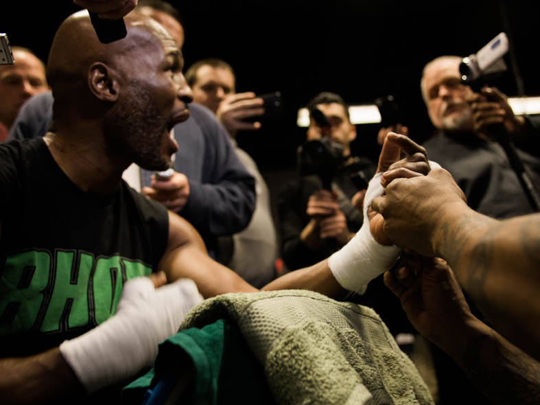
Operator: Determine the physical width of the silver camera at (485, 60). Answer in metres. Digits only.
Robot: 0.06
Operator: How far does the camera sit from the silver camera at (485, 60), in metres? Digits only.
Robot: 1.52
